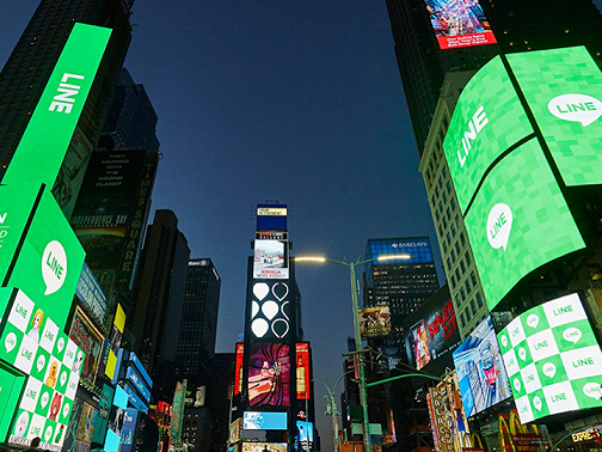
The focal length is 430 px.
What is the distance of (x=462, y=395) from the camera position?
4943 cm

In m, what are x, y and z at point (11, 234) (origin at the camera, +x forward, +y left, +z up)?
(21.84, 15.39, -0.48)

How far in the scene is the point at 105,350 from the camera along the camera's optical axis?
50023mm

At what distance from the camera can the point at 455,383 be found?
186 feet

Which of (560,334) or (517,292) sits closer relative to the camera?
(517,292)

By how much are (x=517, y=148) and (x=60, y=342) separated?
28923 millimetres

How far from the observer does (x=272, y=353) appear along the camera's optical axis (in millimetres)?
55062

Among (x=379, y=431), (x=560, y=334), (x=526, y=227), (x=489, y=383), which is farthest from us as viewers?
(x=489, y=383)

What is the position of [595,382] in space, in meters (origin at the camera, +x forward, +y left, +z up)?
(24.72, -15.90, -8.47)

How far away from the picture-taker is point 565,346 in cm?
2620

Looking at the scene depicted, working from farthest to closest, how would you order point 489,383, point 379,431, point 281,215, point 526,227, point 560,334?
point 281,215 > point 489,383 > point 560,334 > point 526,227 > point 379,431

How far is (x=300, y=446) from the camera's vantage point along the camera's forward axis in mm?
73803

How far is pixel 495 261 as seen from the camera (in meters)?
24.2

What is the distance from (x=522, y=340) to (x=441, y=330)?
1875 inches

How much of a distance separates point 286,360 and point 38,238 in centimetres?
3792

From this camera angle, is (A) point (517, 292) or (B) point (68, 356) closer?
(A) point (517, 292)

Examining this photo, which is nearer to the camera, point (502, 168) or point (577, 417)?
point (502, 168)

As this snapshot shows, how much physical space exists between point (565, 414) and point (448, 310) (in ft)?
160

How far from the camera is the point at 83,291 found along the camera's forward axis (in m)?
41.0

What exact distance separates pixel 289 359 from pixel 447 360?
84.2 feet

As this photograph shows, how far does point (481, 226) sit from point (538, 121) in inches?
247

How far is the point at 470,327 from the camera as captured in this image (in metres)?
61.9

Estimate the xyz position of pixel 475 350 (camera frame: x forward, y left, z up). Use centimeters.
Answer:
(4589, -1784, -1285)
